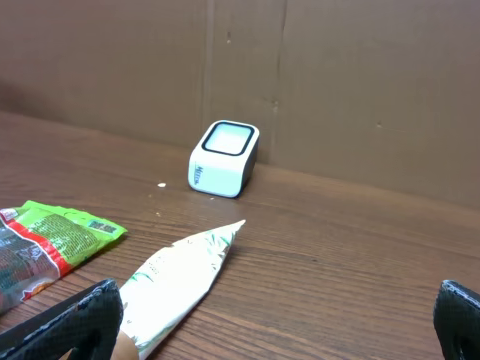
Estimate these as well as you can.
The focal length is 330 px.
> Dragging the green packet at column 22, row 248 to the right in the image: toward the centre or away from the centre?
toward the centre
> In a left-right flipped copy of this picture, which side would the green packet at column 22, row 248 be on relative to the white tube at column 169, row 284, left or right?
right
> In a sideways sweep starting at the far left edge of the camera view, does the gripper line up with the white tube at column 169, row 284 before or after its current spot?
before
